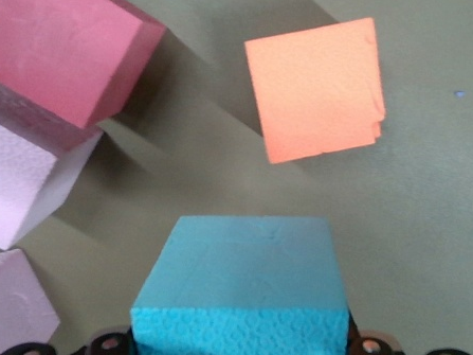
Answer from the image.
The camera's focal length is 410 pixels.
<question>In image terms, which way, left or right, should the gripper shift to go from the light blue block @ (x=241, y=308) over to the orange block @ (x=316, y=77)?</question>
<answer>right</answer>
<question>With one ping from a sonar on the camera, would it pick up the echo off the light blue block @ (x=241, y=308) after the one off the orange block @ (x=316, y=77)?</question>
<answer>no</answer>
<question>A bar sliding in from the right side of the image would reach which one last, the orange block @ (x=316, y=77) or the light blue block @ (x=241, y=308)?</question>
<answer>the light blue block</answer>
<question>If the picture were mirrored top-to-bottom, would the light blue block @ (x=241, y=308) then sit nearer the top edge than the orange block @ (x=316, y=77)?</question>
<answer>yes</answer>
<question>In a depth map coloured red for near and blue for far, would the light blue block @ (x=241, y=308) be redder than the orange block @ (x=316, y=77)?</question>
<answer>yes</answer>
